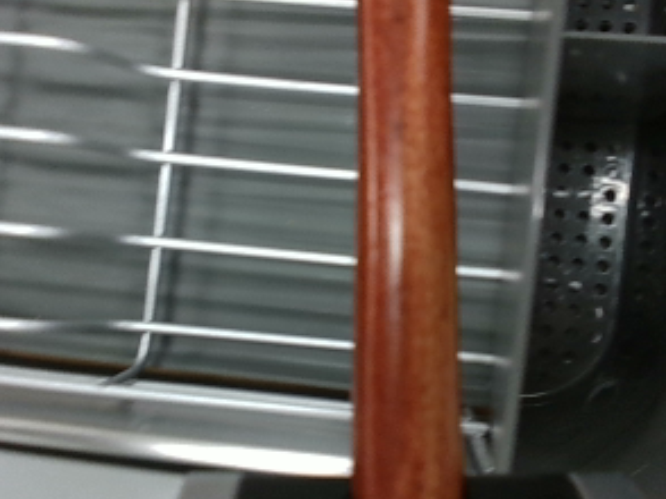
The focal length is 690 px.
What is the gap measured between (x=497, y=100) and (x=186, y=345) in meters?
0.148

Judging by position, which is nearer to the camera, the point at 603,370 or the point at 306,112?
the point at 603,370

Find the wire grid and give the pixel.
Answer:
(232, 166)

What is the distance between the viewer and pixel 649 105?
20.3 cm

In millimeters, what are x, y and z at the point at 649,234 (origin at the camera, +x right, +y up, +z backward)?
(106, 5, -232)

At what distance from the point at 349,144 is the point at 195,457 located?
0.435 ft

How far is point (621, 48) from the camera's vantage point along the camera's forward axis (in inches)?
6.05

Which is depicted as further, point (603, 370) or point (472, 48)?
point (472, 48)

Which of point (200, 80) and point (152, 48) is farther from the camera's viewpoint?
point (152, 48)

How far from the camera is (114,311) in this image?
27.6 cm

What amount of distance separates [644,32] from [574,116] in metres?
0.041

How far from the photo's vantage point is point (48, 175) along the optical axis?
0.922 feet

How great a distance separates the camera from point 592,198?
23.7cm

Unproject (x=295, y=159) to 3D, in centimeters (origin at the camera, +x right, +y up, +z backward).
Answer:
(-1.4, 3.5, -26.8)

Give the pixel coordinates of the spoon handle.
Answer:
(408, 243)

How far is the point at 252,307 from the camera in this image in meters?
0.269

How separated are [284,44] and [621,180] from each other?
134 mm

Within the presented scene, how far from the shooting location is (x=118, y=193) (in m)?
0.277

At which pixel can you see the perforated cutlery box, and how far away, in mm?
[608, 221], 237 mm

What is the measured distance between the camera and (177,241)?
9.99 inches
